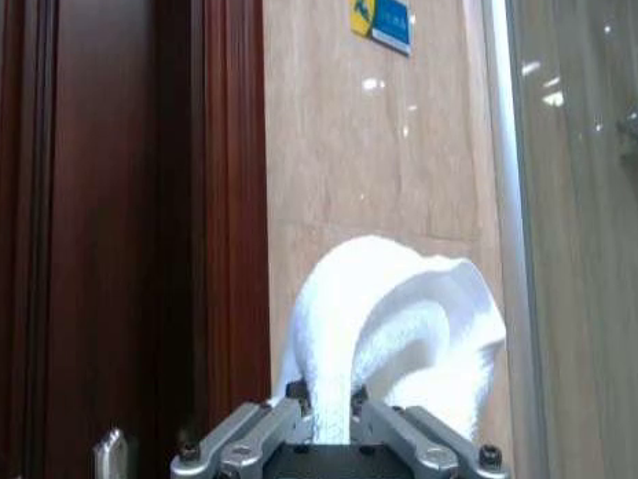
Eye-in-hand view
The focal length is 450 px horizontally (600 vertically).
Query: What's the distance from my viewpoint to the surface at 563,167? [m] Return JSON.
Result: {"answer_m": 0.771}
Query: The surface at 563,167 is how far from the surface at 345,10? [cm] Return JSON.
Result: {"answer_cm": 43.0}
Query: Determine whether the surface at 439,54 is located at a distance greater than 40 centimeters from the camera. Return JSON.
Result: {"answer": true}
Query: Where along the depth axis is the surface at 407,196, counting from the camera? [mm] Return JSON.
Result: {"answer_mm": 657}
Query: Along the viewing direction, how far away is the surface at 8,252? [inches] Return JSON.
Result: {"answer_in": 17.0}
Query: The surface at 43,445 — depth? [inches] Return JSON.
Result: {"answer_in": 17.1}
